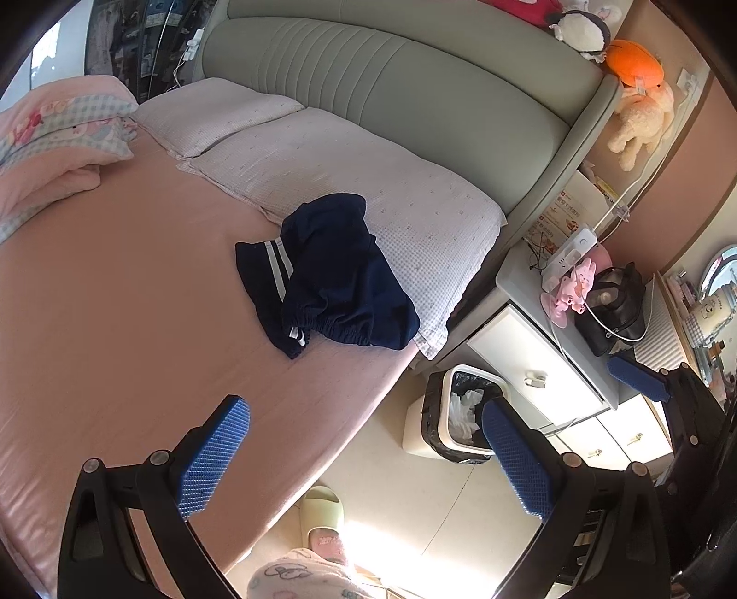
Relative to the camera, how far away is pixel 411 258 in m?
0.414

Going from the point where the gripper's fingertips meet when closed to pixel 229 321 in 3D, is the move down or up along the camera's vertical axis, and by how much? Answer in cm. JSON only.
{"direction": "up", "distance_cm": 3.3}

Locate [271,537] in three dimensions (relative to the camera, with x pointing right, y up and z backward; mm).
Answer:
(-232, -539, -529)

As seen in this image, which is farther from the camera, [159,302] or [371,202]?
[371,202]

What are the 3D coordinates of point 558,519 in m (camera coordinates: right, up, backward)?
(0.045, -0.047, -0.043)

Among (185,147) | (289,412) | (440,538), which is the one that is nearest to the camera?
(289,412)

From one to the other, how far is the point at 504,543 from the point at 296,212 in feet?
3.591

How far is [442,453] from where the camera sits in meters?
0.588

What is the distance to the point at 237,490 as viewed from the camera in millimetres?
249

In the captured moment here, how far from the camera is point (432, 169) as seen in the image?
1.852 feet

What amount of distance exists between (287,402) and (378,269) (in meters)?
0.205

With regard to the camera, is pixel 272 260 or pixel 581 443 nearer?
pixel 272 260

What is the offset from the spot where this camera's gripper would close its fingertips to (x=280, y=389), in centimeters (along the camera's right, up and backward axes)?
(-10.2, -4.9, -20.0)

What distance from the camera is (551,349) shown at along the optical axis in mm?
507

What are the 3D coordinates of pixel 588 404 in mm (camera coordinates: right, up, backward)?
(536, -202, -508)

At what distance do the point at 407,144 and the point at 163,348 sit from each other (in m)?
0.675

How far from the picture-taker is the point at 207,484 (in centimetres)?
7.0

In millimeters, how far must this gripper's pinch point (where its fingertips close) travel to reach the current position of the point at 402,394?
754

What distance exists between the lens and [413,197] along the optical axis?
492 mm

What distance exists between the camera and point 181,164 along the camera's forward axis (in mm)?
514

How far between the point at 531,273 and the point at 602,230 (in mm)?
236

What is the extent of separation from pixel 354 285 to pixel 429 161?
0.458 meters

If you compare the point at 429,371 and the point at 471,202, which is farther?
the point at 429,371

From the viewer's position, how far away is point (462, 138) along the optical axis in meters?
0.537

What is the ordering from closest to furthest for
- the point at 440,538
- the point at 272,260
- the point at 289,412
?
the point at 289,412 → the point at 272,260 → the point at 440,538

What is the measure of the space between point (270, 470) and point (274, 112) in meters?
0.852

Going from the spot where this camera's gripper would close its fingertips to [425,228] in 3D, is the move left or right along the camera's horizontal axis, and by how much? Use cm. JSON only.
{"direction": "right", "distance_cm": 10.0}
